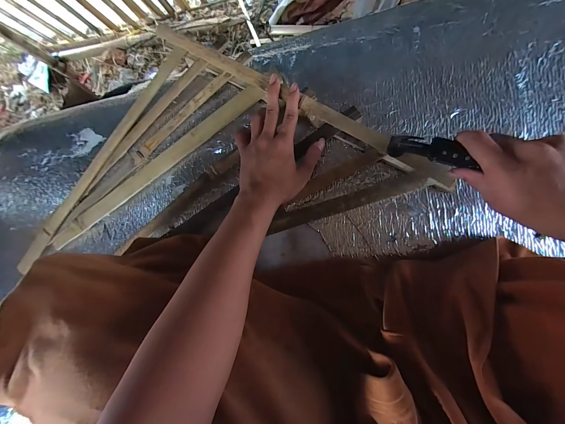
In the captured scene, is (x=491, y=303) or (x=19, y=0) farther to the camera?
(x=19, y=0)

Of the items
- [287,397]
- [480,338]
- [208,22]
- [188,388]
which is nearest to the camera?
[188,388]

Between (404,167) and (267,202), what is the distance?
200 mm

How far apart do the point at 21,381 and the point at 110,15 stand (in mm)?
1556

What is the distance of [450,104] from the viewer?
0.34 metres

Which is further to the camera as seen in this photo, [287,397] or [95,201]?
[95,201]

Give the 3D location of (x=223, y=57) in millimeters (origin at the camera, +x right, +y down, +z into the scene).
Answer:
(-90, -235, 375)

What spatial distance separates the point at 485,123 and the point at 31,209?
781mm

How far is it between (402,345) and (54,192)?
62.5 centimetres

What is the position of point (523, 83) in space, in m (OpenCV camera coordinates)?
(0.318, -0.170, 0.326)

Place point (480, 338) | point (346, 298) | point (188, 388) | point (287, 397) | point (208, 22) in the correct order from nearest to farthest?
point (188, 388) < point (480, 338) < point (287, 397) < point (346, 298) < point (208, 22)

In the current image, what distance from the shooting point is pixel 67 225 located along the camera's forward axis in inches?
17.76

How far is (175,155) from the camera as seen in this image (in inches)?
16.15

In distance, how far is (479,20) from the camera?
33.8cm

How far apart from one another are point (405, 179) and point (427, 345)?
0.20 metres

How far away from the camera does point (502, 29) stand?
33.1cm

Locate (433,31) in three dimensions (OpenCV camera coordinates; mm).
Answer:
(214, -255, 349)

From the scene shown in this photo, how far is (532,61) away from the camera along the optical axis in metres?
0.32

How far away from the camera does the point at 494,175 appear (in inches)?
9.04

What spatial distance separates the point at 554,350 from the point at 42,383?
434mm

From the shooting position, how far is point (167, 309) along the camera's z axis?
0.23m

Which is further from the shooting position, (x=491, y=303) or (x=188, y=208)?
(x=188, y=208)

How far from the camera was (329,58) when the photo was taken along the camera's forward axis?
0.38 meters
